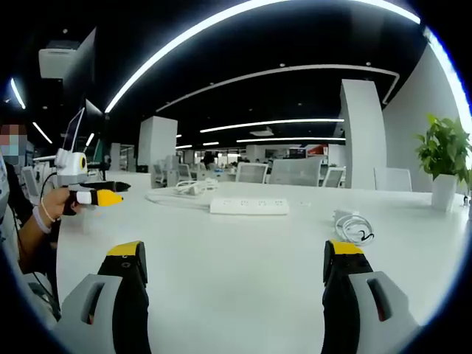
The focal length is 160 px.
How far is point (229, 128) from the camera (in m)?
4.720
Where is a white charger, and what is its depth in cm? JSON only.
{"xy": [352, 228], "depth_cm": 25.2}
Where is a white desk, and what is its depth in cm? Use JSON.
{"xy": [236, 296], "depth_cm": 12.0}
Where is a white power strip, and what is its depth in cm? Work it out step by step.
Pixel: (248, 206)
Endpoints: (209, 205), (289, 207)
Size in pixels = sqrt((289 - 209)^2 + (207 - 205)^2) = 80 px
Real size ≈ 21.2 cm
Distance from the camera = focal length * real size / size in pixels = 160 * 21.2 / 80 = 42.4 cm
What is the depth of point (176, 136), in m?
4.801
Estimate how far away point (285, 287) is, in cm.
12.7
